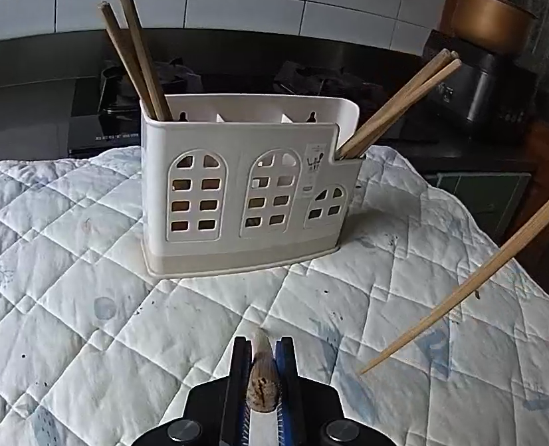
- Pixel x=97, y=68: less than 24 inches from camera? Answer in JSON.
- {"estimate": false}
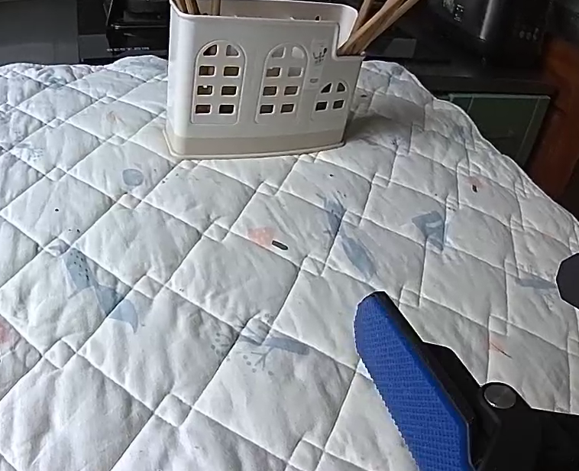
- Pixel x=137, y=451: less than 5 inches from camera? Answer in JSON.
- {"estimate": false}
